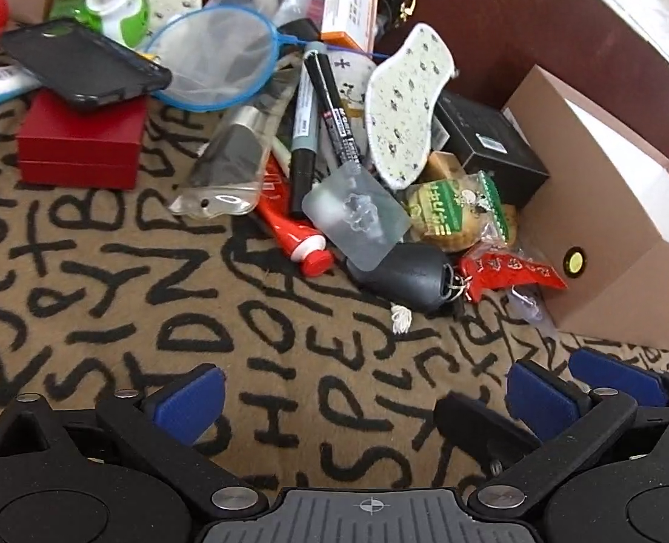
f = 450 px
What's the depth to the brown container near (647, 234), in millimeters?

265 millimeters

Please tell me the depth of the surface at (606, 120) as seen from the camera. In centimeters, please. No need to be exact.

47 centimeters

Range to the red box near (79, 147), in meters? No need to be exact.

0.20 meters

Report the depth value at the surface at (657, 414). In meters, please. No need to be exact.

0.08 meters

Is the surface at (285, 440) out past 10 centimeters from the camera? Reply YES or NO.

YES

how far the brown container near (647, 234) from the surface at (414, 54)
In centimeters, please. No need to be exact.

24 centimeters

